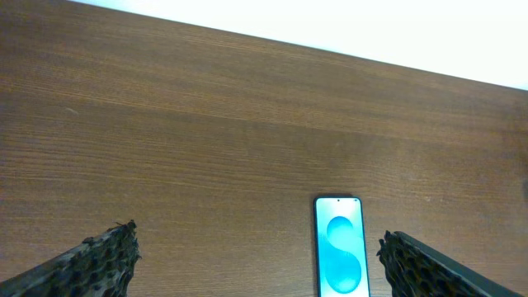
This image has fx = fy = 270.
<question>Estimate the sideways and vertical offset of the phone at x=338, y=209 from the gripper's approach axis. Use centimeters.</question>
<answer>Right by 10.8 cm / down by 18.0 cm</answer>
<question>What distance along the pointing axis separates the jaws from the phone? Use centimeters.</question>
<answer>24.2 cm</answer>
